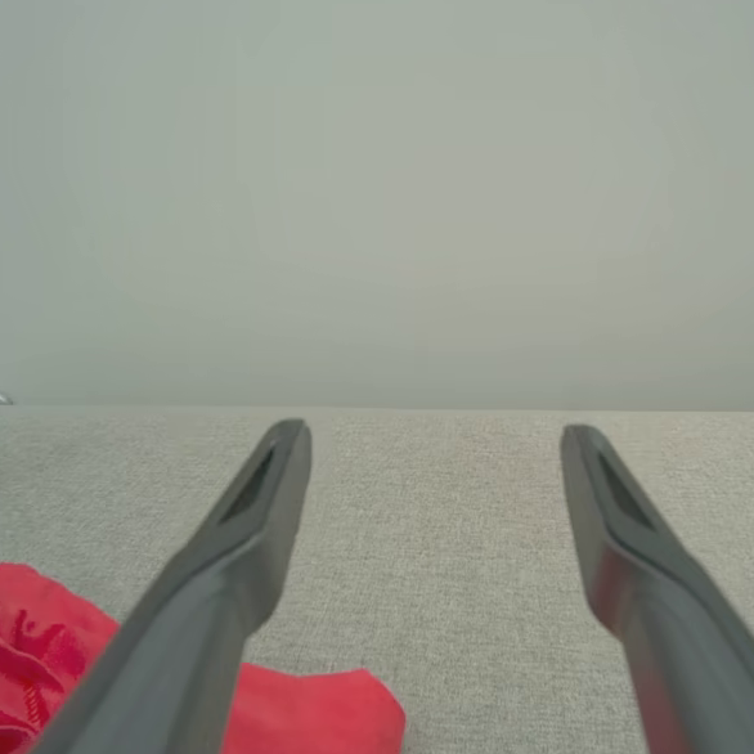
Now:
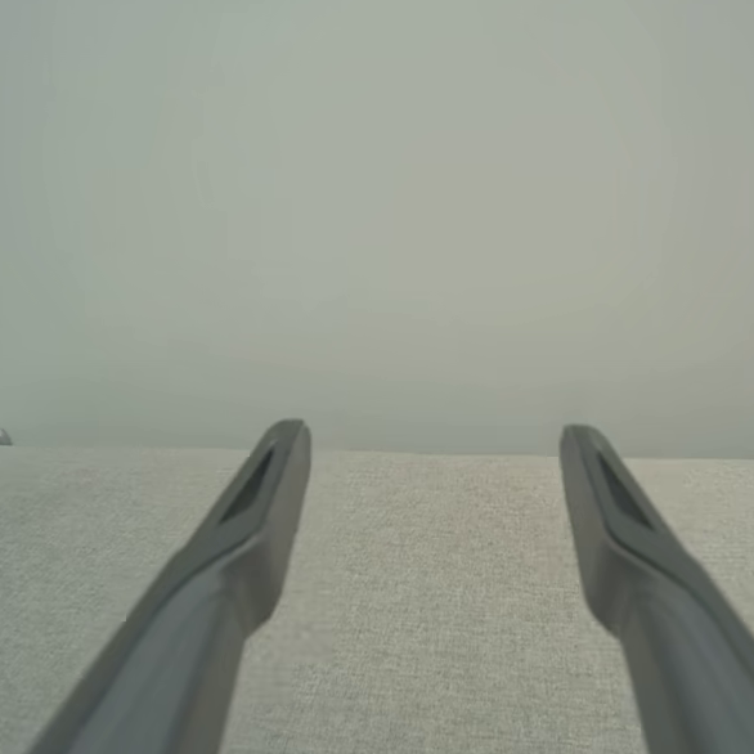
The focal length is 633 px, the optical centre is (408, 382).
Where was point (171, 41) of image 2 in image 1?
[172, 7]
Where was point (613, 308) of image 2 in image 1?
[605, 270]
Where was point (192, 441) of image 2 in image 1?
[195, 406]
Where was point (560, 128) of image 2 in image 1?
[555, 92]
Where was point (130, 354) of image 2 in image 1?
[133, 320]
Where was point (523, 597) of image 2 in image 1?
[518, 528]
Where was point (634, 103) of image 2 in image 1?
[627, 67]
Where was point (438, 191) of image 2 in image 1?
[435, 155]
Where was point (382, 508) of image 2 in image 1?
[384, 454]
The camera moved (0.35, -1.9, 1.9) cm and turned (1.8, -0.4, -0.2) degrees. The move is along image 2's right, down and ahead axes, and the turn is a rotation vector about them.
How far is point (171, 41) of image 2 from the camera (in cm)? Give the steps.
In image 1: (172, 7)
Lens distortion: small
Corrected for the turn = (172, 7) rotated by (-1.8, 0.4, 0.2) degrees = (182, 33)
Parallax in x = 182 − 171 = 11 px
Pixels from centre = 182 − 408 = -226 px
Depth = (focal length × move right − pixels from centre × move ahead) / parallax = (633 × 0.35 − (-226) × 1.9) / 11 = (221.55 − (-429.4)) / 11 = 650.95 / 11 = 59.2 cm
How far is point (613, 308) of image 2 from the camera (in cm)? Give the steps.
In image 1: (605, 270)
Lens distortion: small
Corrected for the turn = (605, 270) rotated by (-1.8, 0.4, 0.2) degrees = (609, 291)
Parallax in y = 291 − 308 = -17 px
Pixels from centre = 291 − 382 = -91 px
Depth = (focal length × move down − pixels from centre × move ahead) / parallax = (633 × (-1.9) − (-91) × 1.9) / (-17) = (-1202.7 − (-172.9)) / (-17) = -1029.8 / (-17) = 60.6 cm
